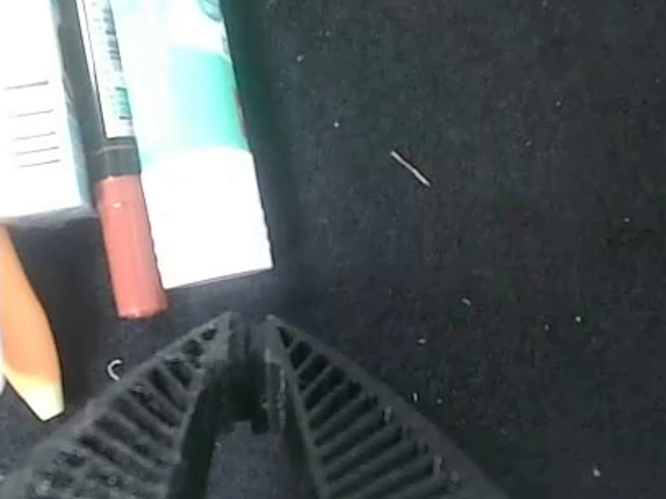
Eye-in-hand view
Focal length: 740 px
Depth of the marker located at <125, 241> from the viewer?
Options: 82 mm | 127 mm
127 mm
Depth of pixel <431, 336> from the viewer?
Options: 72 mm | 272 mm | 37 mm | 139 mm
139 mm
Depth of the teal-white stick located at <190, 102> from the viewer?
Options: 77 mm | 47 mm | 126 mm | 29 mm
126 mm
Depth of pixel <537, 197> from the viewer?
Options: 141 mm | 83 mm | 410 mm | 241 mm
141 mm
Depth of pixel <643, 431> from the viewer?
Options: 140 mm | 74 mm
140 mm
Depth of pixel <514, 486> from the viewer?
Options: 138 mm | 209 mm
138 mm
